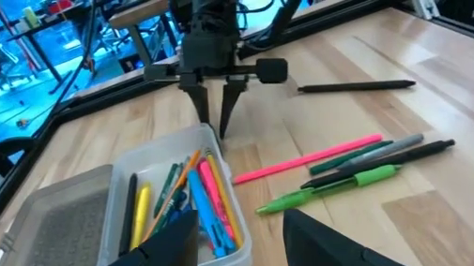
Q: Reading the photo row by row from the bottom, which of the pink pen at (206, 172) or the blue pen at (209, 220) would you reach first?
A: the blue pen
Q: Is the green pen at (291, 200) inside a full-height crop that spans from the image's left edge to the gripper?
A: no
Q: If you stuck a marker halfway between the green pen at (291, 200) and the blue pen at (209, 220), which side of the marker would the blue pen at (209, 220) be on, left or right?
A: left
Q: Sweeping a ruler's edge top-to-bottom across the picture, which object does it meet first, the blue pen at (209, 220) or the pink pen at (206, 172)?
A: the pink pen
